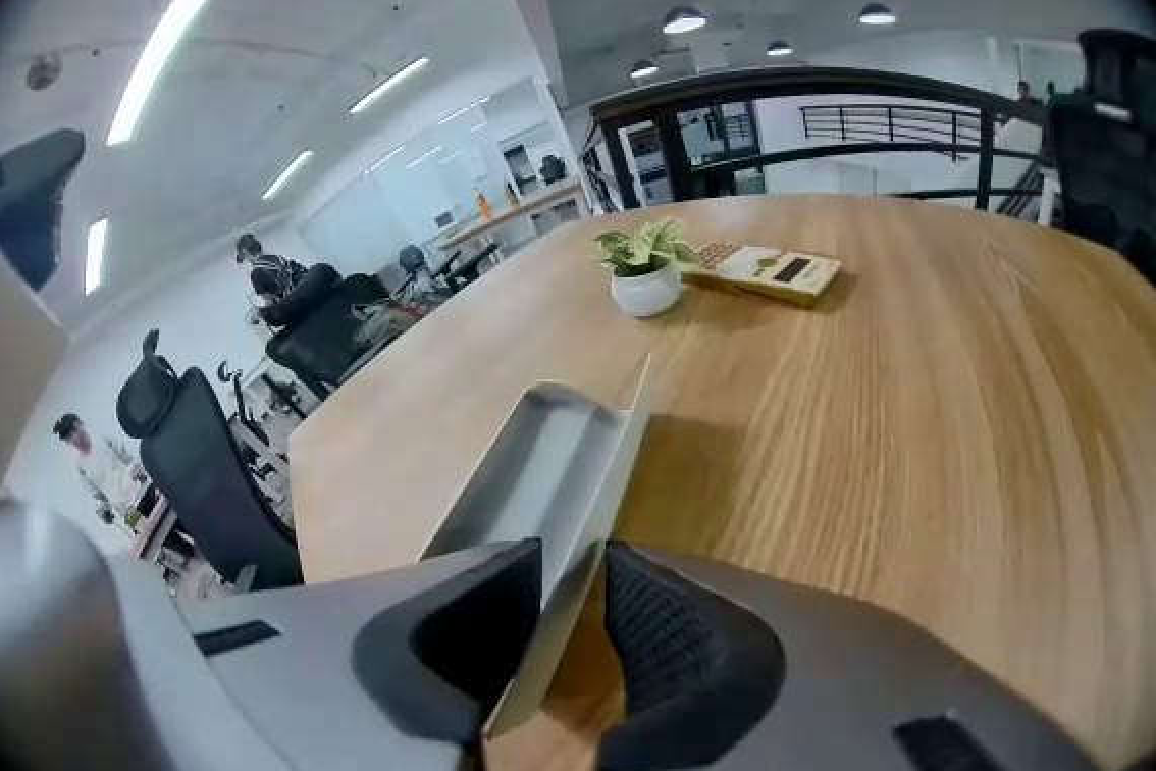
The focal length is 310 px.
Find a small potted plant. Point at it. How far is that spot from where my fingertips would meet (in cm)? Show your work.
Where the fingertips would meet: at (559, 535), depth ~ 10.7 cm
Small potted plant: at (647, 260), depth ~ 21.7 cm
Forward = object depth - fingertip depth = 21.7 - 10.7 = 11.0 cm
Right of the fingertips ~ 5.8 cm
Down from the fingertips ~ -15.0 cm
Distance = sqrt(forward**2 + right**2 + down**2) = sqrt(11.0**2 + 5.8**2 + (-15.0)**2) = 19.5 cm
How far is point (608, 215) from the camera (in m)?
0.667
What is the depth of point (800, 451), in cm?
13.5
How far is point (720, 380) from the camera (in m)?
0.189
